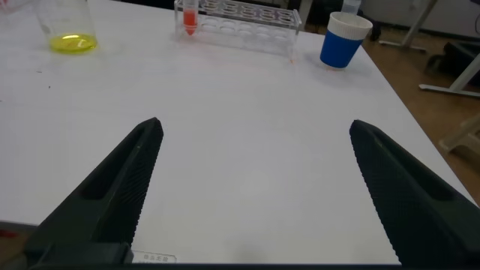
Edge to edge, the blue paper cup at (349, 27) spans 6.5 centimeters.
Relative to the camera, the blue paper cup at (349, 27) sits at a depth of 43.1 centimeters.
